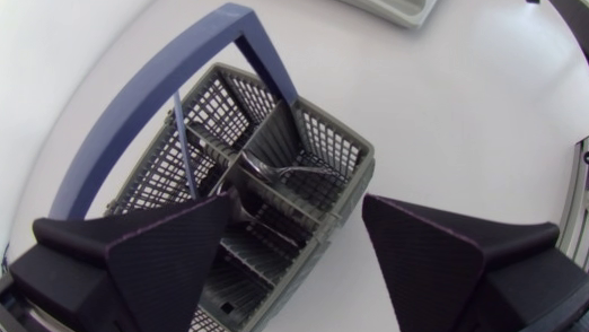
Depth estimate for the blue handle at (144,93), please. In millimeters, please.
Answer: around 75 millimeters
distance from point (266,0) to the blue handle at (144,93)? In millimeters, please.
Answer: around 392 millimeters
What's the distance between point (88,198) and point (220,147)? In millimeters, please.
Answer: around 132 millimeters
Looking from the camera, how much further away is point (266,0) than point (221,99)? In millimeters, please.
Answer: around 141 millimeters
